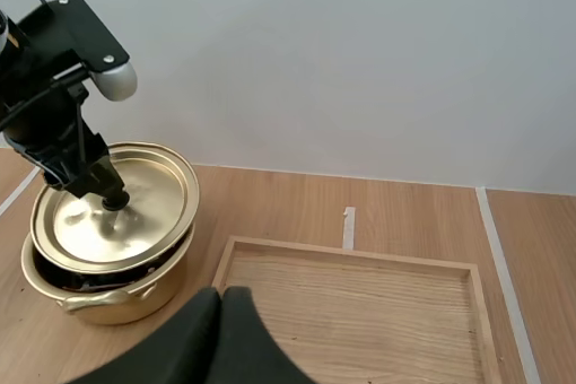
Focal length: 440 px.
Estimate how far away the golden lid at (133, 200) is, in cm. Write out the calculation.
Actual size ≈ 16.6 cm
Opposite edges: (45, 256), (190, 166)
Size in the image = sqrt((190 - 45)^2 + (256 - 166)^2) = 171 px
Depth = focal length * actual size / size in the image = 440 * 16.6 / 171 = 42.7 cm
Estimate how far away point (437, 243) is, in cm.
49.8
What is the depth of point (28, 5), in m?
0.51
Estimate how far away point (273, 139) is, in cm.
57.7
